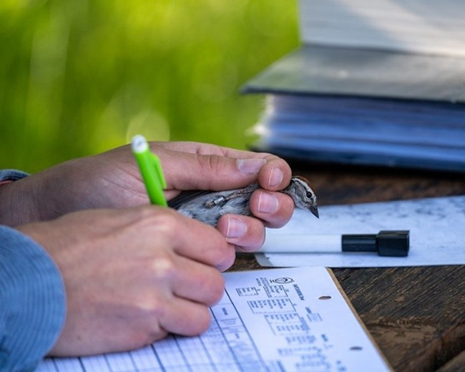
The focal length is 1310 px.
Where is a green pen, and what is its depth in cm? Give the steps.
Position in the image: (149, 170)
Opposite edges: (136, 135), (162, 206)
Apparent span = sqrt((162 - 136)**2 + (206 - 135)**2) = 76 px
True span ~ 3.6 cm
Depth = focal length * true span / apparent span = 1310 * 3.6 / 76 = 62.1 cm
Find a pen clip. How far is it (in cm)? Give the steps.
Position in the image: (158, 169)
Opposite edges: (152, 152), (165, 188)
Apparent span = sqrt((165 - 152)**2 + (188 - 152)**2) = 38 px
True span ~ 1.8 cm
Depth = focal length * true span / apparent span = 1310 * 1.8 / 38 = 62.1 cm
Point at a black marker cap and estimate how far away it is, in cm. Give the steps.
Position in the image: (379, 242)
Opposite edges: (342, 243), (409, 242)
Apparent span = sqrt((409 - 342)**2 + (243 - 242)**2) = 67 px
True span ~ 3.8 cm
Depth = focal length * true span / apparent span = 1310 * 3.8 / 67 = 74.3 cm
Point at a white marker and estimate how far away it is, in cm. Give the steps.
Position in the image: (340, 244)
Opposite edges: (257, 251), (408, 242)
Apparent span = sqrt((408 - 257)**2 + (251 - 242)**2) = 151 px
True span ~ 8.8 cm
Depth = focal length * true span / apparent span = 1310 * 8.8 / 151 = 76.3 cm
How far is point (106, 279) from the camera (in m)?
0.621
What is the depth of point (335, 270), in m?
0.733
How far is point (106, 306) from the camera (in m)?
0.623
